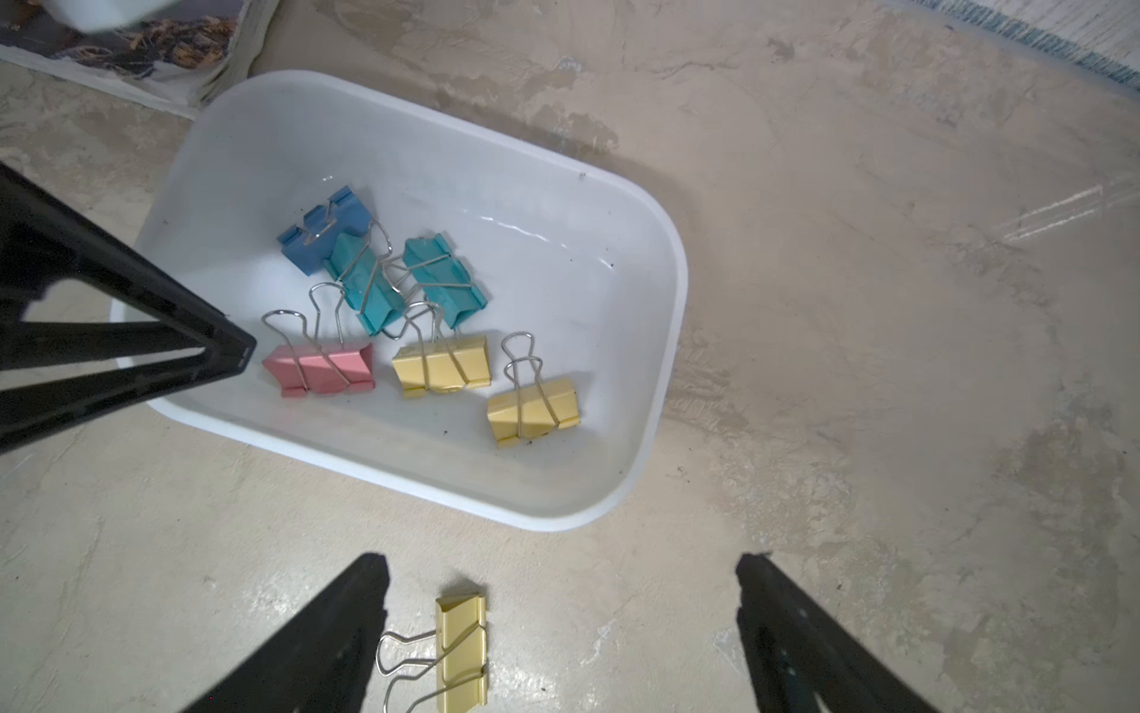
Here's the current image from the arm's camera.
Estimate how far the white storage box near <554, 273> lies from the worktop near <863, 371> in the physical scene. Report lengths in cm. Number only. 21.8
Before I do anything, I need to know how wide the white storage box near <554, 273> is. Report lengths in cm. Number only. 16.5
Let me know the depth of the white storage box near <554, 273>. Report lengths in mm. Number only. 261
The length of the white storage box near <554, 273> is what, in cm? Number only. 25.0
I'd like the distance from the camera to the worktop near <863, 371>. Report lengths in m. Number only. 0.272
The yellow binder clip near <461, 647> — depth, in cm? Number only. 21.4
